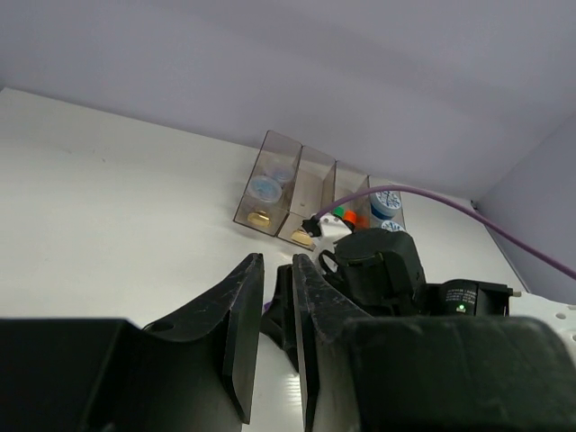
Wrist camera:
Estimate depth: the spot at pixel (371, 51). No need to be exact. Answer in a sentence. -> The distance between the lens and the spot at pixel (371, 51) is 26 inches.
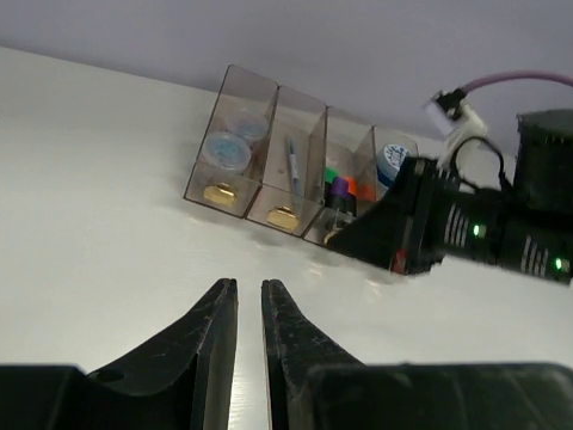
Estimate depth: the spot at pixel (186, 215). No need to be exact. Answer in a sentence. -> The distance between the lens and the spot at pixel (186, 215) is 22 inches.
